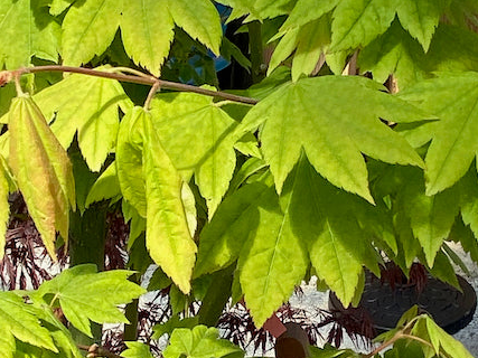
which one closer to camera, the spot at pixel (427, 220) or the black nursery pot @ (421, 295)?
spot at pixel (427, 220)

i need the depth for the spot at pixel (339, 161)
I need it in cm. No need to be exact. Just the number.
125

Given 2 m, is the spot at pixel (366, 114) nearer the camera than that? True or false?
true

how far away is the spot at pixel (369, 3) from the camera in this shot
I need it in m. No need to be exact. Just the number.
1.36

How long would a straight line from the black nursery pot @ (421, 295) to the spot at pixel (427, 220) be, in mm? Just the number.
1850

